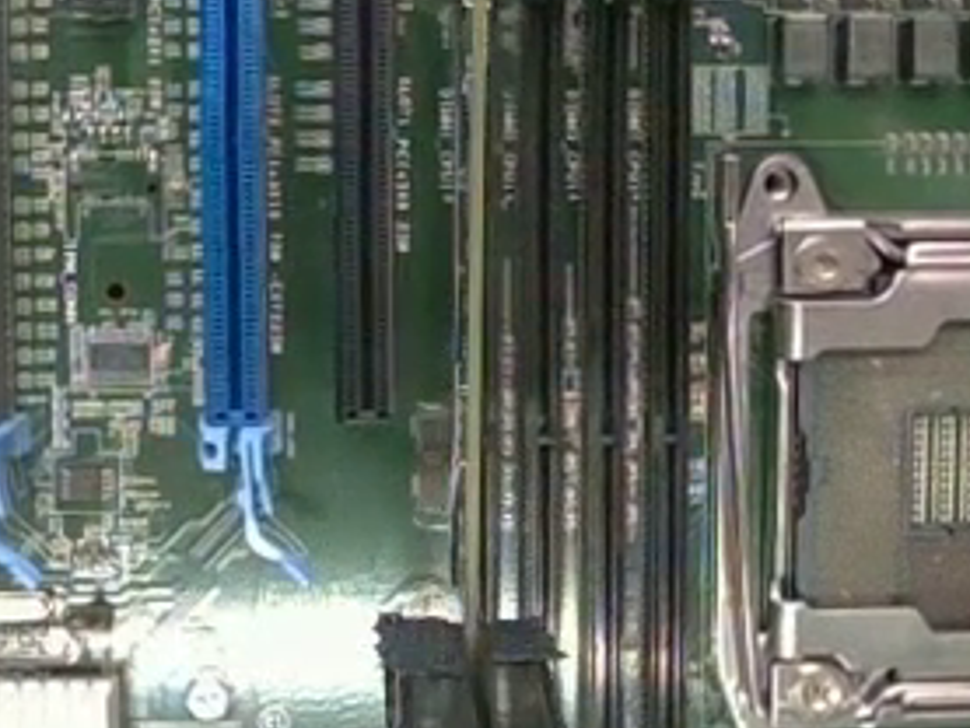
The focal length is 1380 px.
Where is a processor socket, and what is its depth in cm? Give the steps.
Pixel: (954, 495)
Edge pixels: (962, 215), (962, 722)
Size in pixels = 722 − 215 = 507 px
Real size ≈ 8.4 cm
Distance from the camera = focal length × real size ÷ size in pixels = 1380 × 8.4 ÷ 507 = 22.9 cm
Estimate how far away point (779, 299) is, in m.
0.223
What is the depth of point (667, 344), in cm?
22.5
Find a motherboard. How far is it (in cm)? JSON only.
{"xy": [558, 96], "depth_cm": 22.3}
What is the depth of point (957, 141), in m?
0.226
